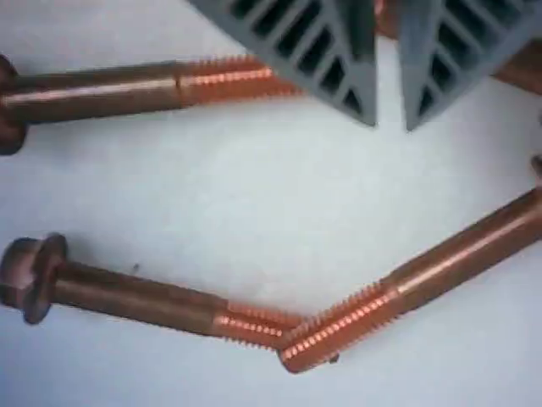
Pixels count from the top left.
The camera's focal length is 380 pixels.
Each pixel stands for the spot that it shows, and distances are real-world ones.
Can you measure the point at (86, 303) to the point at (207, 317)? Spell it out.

Five centimetres.

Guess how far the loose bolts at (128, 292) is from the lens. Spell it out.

Fifteen centimetres.

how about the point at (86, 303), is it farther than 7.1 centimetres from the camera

Yes.

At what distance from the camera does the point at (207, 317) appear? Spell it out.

Fifteen centimetres.

